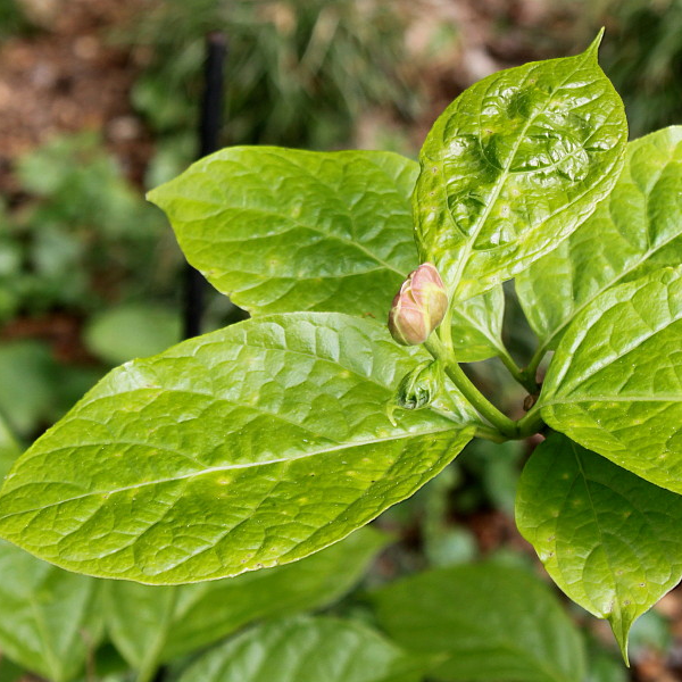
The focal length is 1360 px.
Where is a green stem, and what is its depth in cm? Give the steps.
Pixel: (471, 389)
Endpoints: (427, 339), (512, 438)
Apparent size = √((512 − 427)² + (438 − 339)²) = 130 px
Actual size ≈ 3.5 cm
Depth = focal length × actual size / apparent size = 1360 × 3.5 / 130 = 36.6 cm
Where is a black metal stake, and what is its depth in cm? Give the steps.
Pixel: (205, 148)
Endpoints: (189, 337), (218, 34)
Apparent size = √((218 − 189)² + (337 − 34)²) = 304 px
Actual size ≈ 12.8 cm
Depth = focal length × actual size / apparent size = 1360 × 12.8 / 304 = 57.3 cm
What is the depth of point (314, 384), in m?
0.373
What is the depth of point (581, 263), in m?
0.417
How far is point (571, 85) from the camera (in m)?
0.381
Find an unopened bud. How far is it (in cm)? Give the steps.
Pixel: (418, 306)
Endpoints: (402, 343), (434, 266)
Apparent size = √((434 − 402)² + (343 − 266)²) = 83 px
Actual size ≈ 2.1 cm
Depth = focal length × actual size / apparent size = 1360 × 2.1 / 83 = 34.4 cm
